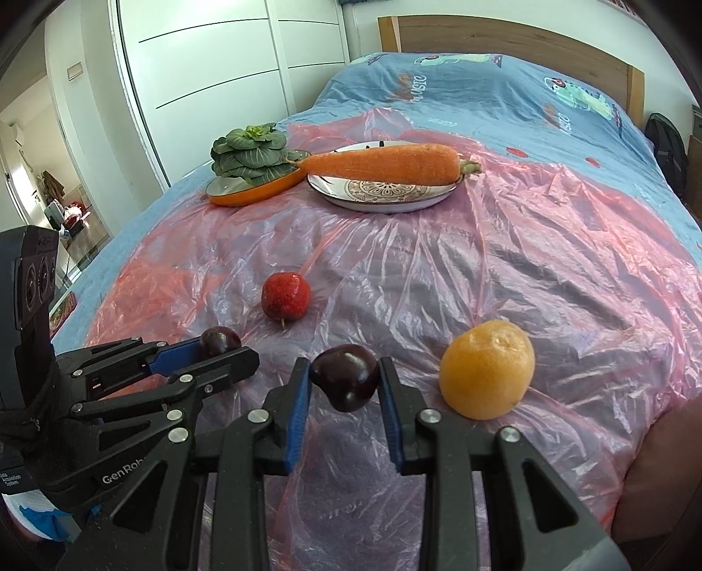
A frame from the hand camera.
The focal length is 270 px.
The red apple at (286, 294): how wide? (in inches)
Something like 1.4 in.
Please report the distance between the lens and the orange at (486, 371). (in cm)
I'd estimate 10.2 cm.
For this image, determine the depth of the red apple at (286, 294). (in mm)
The depth is 173 mm.
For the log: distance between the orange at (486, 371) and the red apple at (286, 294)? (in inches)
That's roughly 5.0 in.
